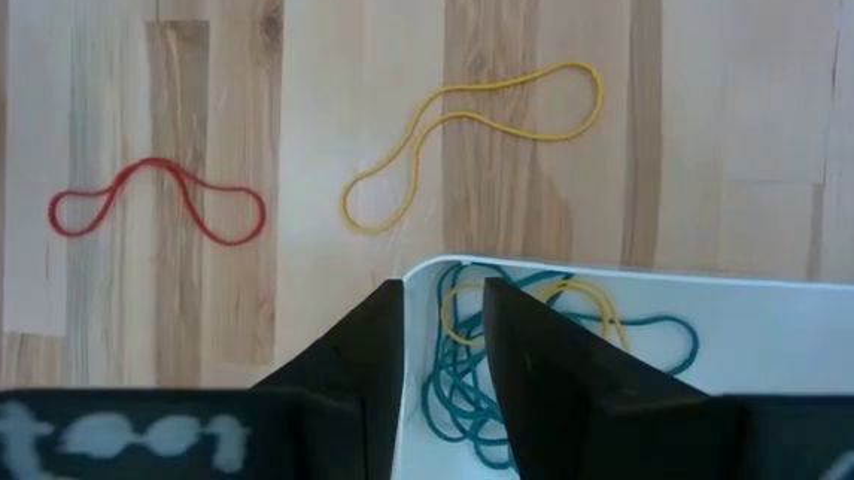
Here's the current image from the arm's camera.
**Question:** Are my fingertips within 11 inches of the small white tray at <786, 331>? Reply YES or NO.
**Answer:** YES

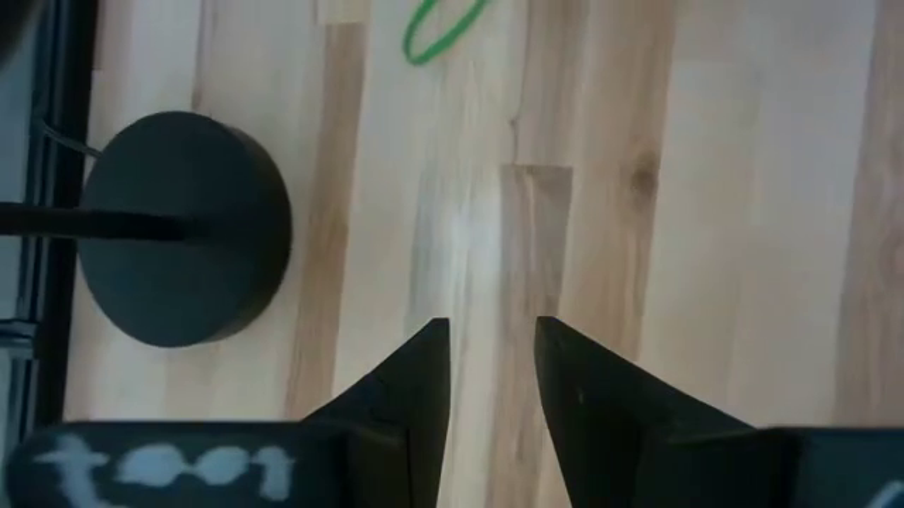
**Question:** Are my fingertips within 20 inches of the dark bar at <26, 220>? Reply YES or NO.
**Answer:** YES

